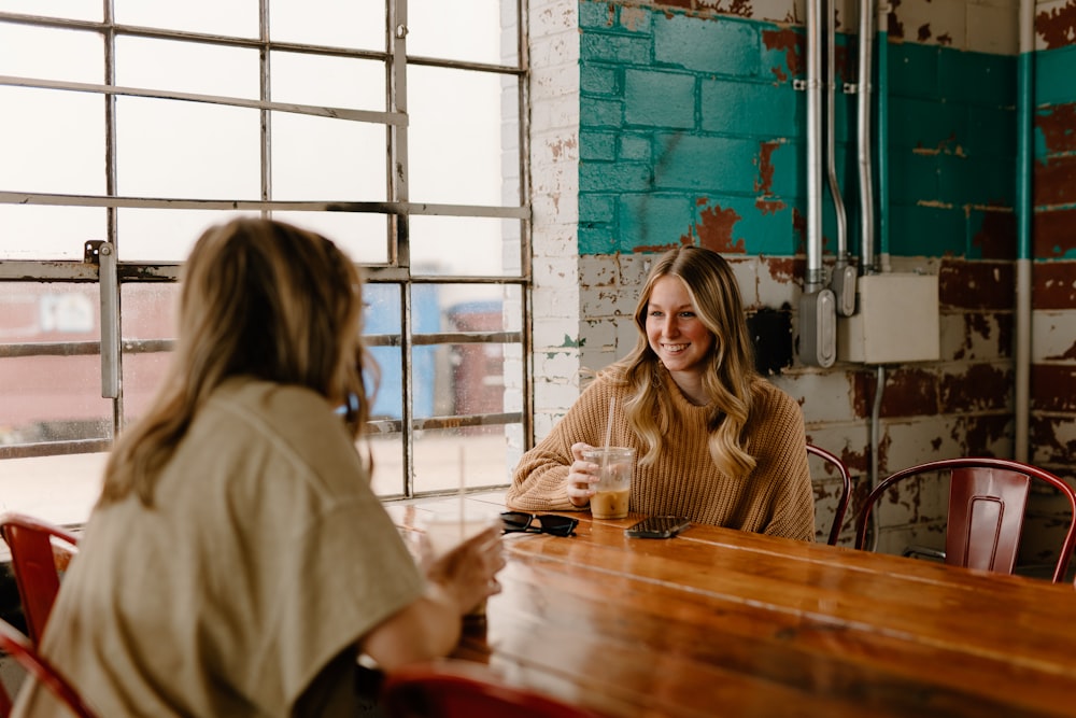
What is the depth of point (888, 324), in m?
3.475
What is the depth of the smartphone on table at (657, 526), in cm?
222.3
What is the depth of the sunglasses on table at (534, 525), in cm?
224.2
